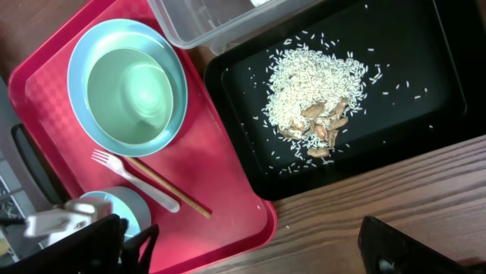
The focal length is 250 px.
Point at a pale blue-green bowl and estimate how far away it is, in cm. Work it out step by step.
Position in the image: (118, 33)
Edges: (96, 25), (158, 150)
Apparent size = √((158 - 96)² + (150 - 25)²) = 140 px
Actual size ≈ 18.5 cm
Depth = focal length · actual size / apparent size = 250 · 18.5 / 140 = 33.0 cm
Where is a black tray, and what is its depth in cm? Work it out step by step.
Position in the image: (397, 27)
Edges: (225, 125), (450, 52)
Apparent size = √((450 - 225)² + (125 - 52)²) = 237 px
Actual size ≈ 26.4 cm
Depth = focal length · actual size / apparent size = 250 · 26.4 / 237 = 27.8 cm
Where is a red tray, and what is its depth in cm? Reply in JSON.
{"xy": [196, 163], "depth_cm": 36.0}
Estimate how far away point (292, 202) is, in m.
0.34
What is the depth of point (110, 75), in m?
0.33
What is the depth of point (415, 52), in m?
0.27
